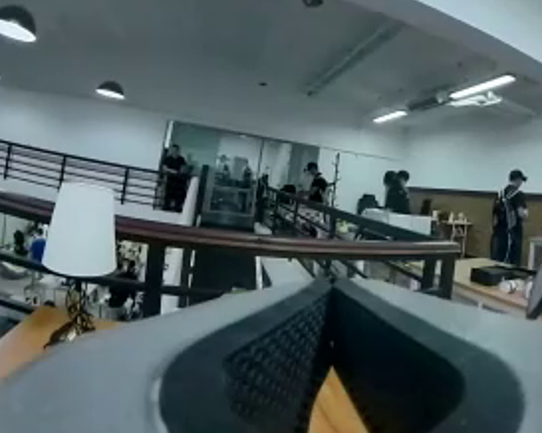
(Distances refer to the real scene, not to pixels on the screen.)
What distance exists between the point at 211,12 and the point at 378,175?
4.299 meters

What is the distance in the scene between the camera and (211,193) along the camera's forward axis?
6041mm

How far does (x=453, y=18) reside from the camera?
1116 millimetres

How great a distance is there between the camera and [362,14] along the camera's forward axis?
3145 millimetres

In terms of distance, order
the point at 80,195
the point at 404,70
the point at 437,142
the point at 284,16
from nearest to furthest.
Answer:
the point at 80,195 → the point at 284,16 → the point at 404,70 → the point at 437,142

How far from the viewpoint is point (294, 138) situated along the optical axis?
225.07 inches

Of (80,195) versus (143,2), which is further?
(143,2)

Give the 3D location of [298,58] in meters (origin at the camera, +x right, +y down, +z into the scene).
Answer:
(0.410, -2.721, 4.723)

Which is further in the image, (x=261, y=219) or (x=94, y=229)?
(x=261, y=219)

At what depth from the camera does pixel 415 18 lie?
3.946ft

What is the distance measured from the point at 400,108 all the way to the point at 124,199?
5673 millimetres

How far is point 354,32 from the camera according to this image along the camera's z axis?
361.5 cm

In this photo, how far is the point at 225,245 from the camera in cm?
113.1

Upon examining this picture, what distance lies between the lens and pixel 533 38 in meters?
1.229

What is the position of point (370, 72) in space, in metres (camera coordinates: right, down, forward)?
(1.702, -2.501, 4.636)

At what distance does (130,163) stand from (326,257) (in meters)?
5.442

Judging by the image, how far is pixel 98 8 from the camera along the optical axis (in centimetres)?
375.4

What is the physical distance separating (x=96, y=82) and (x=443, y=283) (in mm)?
6107

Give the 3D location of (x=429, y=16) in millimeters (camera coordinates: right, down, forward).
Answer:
(795, -1003, 1159)

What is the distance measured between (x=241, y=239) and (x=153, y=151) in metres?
5.181

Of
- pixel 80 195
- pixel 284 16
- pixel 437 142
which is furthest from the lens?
pixel 437 142

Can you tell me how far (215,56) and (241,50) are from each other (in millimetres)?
628

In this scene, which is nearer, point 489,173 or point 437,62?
point 437,62
